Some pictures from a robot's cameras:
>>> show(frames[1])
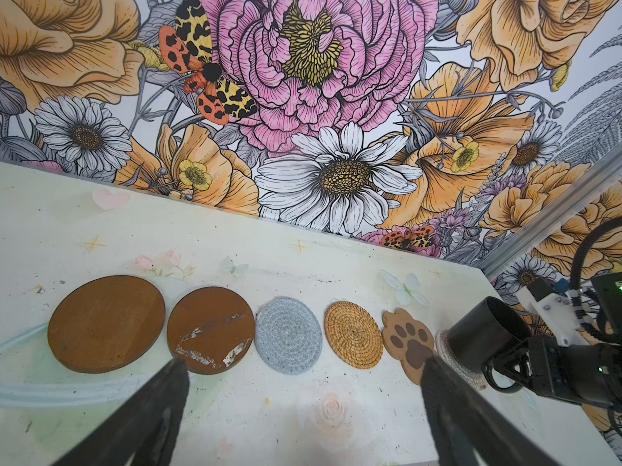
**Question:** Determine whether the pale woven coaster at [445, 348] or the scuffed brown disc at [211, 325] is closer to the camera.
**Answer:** It's the scuffed brown disc.

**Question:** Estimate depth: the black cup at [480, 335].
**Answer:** Maybe 43.5 centimetres.

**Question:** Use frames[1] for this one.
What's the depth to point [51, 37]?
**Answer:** Depth: 33.1 centimetres.

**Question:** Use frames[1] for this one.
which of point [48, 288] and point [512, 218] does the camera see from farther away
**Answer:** Probably point [512, 218].

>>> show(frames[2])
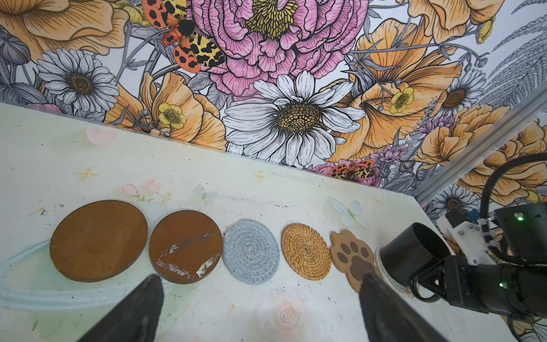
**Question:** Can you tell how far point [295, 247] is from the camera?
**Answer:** Its depth is about 43.0 centimetres.

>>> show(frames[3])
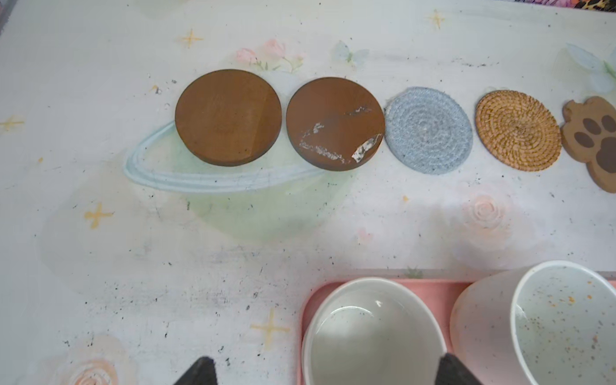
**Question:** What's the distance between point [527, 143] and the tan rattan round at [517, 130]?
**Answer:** Roughly 1.9 centimetres.

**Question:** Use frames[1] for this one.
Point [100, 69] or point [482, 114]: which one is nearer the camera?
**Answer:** I'd say point [100, 69].

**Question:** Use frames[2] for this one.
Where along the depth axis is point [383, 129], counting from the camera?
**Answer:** 60.2 centimetres or so.

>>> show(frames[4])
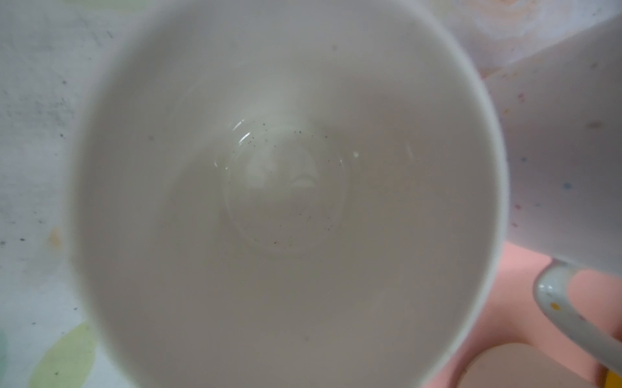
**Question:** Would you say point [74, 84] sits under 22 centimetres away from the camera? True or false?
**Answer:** True.

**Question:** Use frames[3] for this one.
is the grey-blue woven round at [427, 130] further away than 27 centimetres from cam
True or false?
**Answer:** True.

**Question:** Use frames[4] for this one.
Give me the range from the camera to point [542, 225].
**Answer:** 7.9 centimetres or so.

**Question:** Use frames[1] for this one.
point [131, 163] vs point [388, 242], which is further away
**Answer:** That's point [388, 242].

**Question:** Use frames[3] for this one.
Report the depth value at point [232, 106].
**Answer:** Maybe 32.8 centimetres.

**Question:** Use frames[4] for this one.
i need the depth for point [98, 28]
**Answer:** 11.4 centimetres or so.

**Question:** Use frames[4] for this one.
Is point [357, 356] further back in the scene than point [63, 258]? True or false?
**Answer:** False.

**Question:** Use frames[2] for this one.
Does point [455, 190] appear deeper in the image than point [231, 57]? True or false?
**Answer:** True.

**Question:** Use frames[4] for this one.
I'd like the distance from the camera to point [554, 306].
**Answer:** Close to 10.3 centimetres.

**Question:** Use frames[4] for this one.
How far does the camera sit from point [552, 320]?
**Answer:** About 10.3 centimetres from the camera.

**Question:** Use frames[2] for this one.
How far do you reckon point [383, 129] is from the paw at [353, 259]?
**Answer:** About 32.9 centimetres, straight-line.

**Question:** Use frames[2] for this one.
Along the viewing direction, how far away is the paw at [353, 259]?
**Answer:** I'd estimate 47.2 centimetres.

